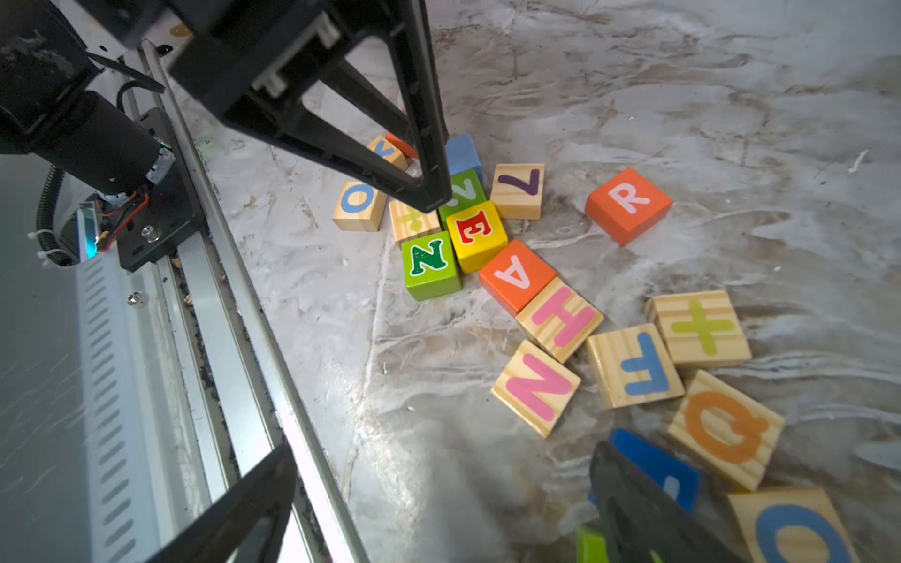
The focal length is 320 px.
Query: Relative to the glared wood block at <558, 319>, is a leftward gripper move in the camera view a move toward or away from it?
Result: Away from.
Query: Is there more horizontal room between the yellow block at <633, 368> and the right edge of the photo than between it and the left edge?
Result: No.
